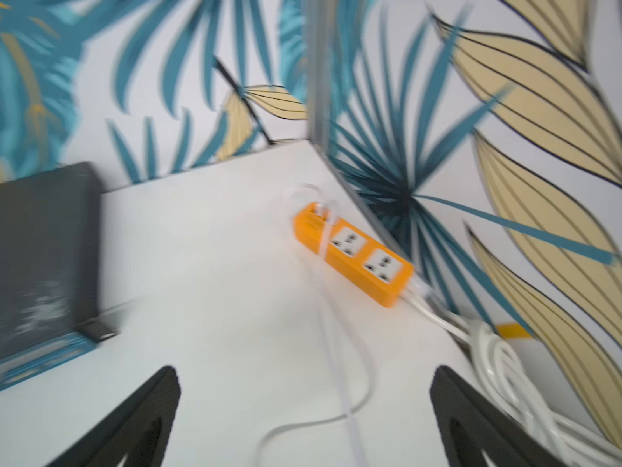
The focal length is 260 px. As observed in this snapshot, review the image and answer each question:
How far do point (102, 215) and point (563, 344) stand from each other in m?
0.574

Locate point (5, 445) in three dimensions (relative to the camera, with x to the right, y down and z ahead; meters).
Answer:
(-0.271, 0.175, 0.226)

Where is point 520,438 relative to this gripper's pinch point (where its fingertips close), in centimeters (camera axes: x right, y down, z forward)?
(5.3, -0.3, -3.1)

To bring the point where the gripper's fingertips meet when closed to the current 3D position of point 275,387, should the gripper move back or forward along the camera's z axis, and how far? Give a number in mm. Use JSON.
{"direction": "forward", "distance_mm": 163}

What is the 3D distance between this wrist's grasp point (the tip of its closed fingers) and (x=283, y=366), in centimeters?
19.3

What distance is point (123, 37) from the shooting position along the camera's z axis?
1.151 ft

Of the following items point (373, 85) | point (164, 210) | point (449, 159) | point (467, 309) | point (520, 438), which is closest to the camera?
point (520, 438)

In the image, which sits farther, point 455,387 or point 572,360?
point 572,360

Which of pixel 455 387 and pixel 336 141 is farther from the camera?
pixel 336 141

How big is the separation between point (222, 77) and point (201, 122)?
0.255 feet

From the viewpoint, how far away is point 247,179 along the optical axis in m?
0.444

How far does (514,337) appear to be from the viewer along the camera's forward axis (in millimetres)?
279

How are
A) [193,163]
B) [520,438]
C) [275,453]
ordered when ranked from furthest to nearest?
[193,163], [275,453], [520,438]

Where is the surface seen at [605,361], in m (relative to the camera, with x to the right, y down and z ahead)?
(0.227, 0.092, 0.210)

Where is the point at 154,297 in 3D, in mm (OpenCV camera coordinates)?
(-191, 72, 314)

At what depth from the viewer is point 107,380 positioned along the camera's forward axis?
0.258 m

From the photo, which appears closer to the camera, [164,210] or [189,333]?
[189,333]

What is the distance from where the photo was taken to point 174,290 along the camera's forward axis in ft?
1.051

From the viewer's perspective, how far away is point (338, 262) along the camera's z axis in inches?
12.74

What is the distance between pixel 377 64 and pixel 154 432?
0.386 m

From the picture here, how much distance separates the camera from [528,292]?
0.812ft

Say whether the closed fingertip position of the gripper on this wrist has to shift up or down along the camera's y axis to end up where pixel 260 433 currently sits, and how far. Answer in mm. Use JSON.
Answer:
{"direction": "down", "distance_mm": 118}

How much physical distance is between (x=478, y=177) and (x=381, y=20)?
8.03 inches

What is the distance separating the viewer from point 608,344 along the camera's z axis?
20.4cm

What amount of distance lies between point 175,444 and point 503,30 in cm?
41.3

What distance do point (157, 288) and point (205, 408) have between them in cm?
14.9

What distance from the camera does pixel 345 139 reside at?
460mm
